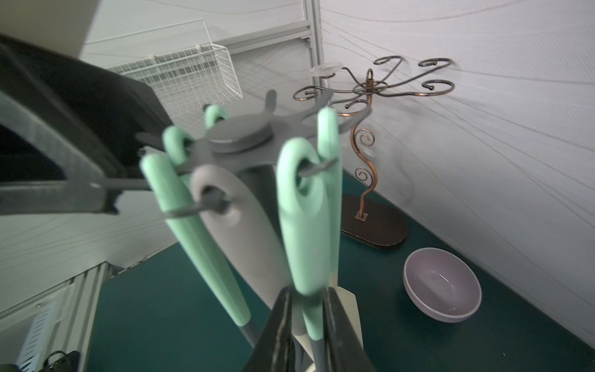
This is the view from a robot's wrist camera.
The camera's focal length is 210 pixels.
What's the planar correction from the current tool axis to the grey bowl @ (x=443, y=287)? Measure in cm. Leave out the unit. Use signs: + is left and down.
-26.2, 26.1
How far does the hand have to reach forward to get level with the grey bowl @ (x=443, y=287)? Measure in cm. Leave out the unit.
21.2
